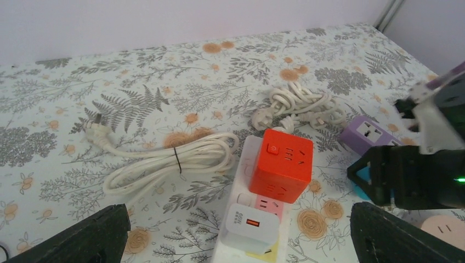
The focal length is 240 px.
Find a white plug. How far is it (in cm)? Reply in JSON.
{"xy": [252, 224], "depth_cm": 22.5}
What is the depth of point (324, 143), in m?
0.398
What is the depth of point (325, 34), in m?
0.627
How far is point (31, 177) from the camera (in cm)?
30.7
